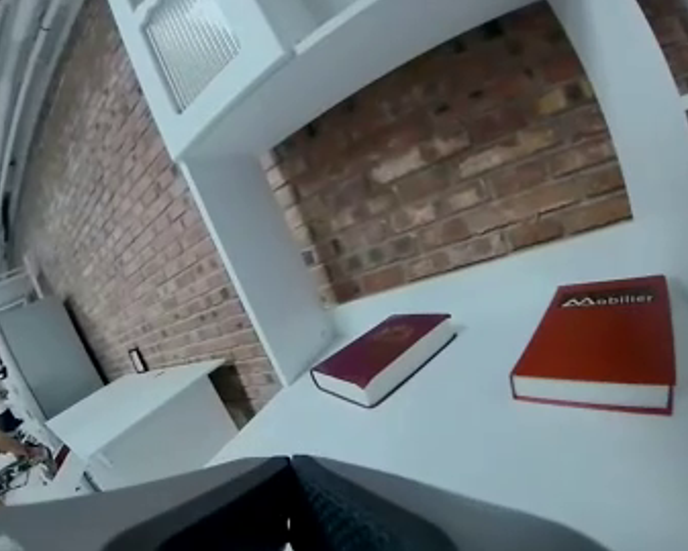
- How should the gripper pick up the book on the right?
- Grip it firmly across its closed covers so that it doesn't fall open.
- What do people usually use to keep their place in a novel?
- A bookmark
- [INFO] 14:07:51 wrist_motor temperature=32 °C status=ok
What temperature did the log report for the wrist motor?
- The log reported 32 °C.
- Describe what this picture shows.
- A tilted view from a gripper shows two closed hardcover books lying on a white shelf unit, with brickwork behind it and more white furniture to the left.
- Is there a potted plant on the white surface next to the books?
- No, there is no potted plant on it.
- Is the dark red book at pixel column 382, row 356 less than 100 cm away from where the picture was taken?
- yep
